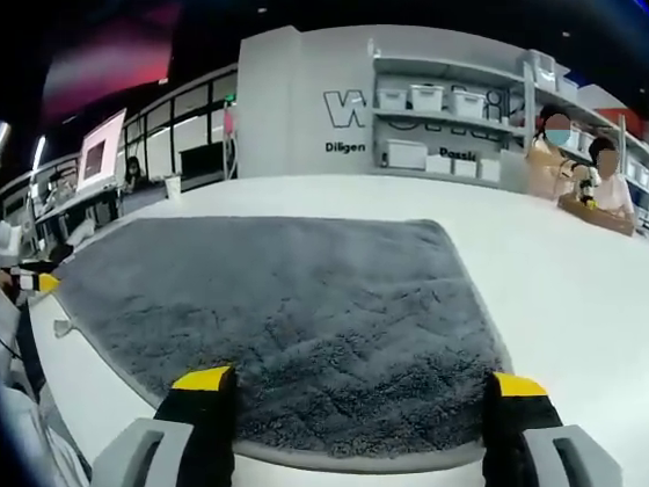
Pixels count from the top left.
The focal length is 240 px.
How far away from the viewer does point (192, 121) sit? 12 feet
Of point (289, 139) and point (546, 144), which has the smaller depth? Point (546, 144)
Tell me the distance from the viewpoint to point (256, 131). 9 feet
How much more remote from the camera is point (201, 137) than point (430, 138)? 4 feet
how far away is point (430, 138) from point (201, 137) 12 feet
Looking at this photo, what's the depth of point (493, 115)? 7 feet
